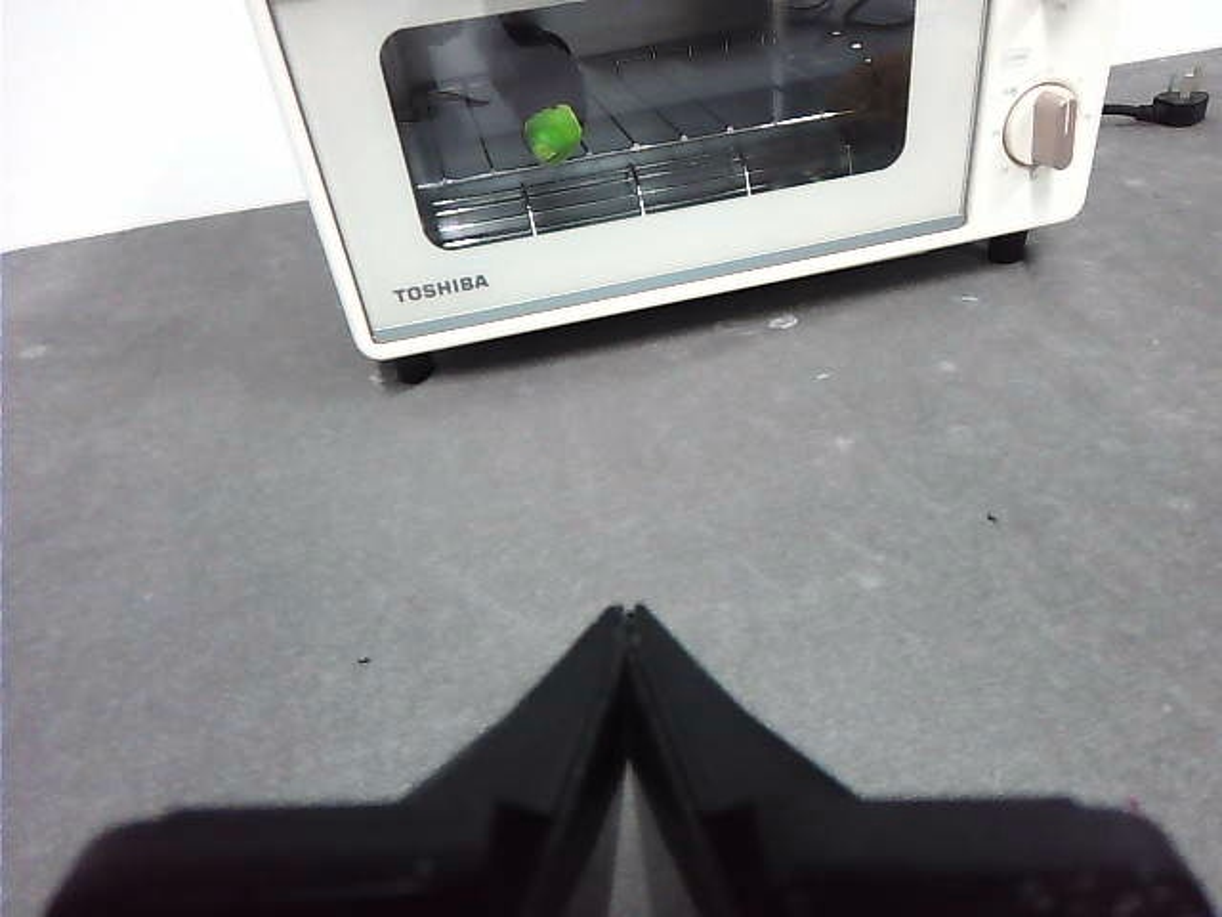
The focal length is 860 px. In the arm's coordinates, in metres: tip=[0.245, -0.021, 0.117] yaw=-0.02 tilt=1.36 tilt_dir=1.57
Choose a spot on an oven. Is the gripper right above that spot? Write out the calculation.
Oven: at (688, 155)
Where the gripper would land: below the image
Offset right in the image ≈ 0.026 m
Offset up in the image ≈ 0.312 m
Image right, in the arm's axes = (cos(yaw), sin(yaw)) = (cos(-0.02), sin(-0.02)) = (1.000, -0.020)
Image up, in the arm's axes = (-sin(yaw), cos(yaw)) = (0.020, 1.000)
Move = offset right × image right + offset up × image up = 0.026 × (1.000, -0.020) + 0.312 × (0.020, 1.000) = (0.032, 0.311) m
Goal = tip + move = (0.245, -0.021) + (0.032, 0.311) = (0.277, 0.290) m
Distance to move = √(0.032² + 0.311²) = 0.313 m
Lined up (within 0.02 m)? 0.313 ≥ 0.02, so no
